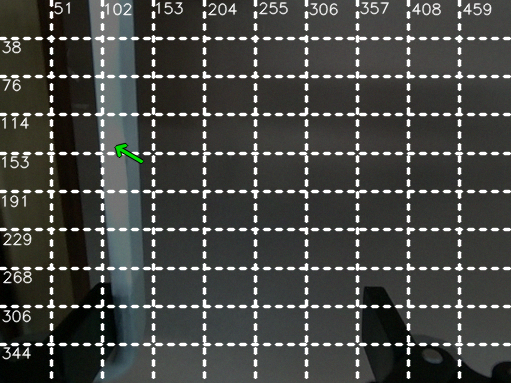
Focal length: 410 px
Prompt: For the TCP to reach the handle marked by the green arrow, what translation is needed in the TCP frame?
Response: 33 millimeters to the left / 64 millimeters up / 41 millimeters back

